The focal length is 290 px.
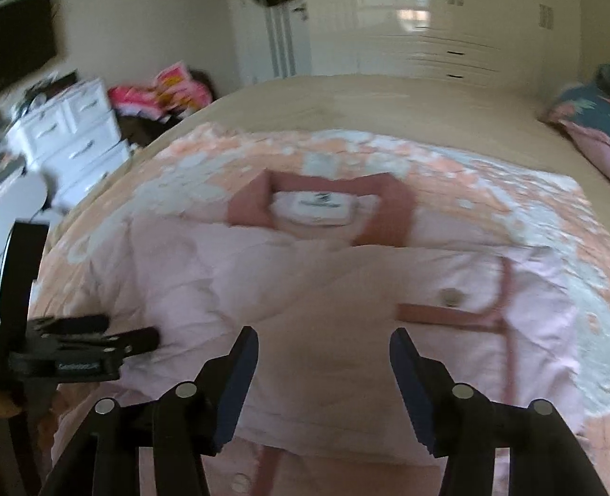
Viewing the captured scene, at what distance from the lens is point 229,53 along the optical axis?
2.559 meters

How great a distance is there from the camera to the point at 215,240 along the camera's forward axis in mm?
251

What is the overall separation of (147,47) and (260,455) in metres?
2.486

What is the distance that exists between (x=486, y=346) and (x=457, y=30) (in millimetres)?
2465

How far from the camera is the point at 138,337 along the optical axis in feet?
0.577

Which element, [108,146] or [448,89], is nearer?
[448,89]

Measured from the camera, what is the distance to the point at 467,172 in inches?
16.24

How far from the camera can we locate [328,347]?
0.173 meters

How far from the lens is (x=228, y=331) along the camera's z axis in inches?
7.24

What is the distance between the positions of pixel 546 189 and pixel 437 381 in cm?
53.1

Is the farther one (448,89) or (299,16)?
(299,16)

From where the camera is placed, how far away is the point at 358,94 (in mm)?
915

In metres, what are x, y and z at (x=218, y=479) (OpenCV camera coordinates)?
(-0.063, 0.156, 0.145)

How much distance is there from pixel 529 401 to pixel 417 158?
43.4cm

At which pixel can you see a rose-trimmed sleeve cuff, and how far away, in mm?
(450, 296), 172 mm

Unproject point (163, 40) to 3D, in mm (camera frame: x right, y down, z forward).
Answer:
(-1167, -1668, 1681)

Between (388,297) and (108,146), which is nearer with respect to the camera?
(388,297)

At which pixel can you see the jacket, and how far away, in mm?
(327, 282), 202 mm

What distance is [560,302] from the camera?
167mm
